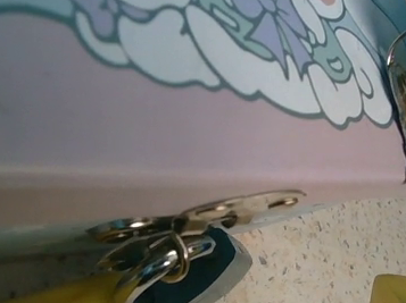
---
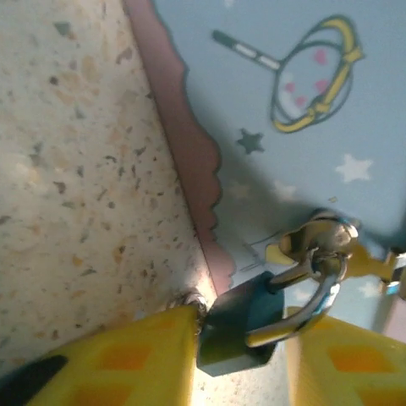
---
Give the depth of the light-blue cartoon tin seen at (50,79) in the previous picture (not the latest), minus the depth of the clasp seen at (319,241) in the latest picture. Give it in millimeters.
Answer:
-49 mm
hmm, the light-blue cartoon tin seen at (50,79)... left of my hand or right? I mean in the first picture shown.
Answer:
left
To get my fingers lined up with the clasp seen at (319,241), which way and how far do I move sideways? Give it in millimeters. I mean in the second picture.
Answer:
right by 20 mm
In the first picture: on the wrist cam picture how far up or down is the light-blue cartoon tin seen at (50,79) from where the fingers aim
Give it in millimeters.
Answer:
up by 61 mm
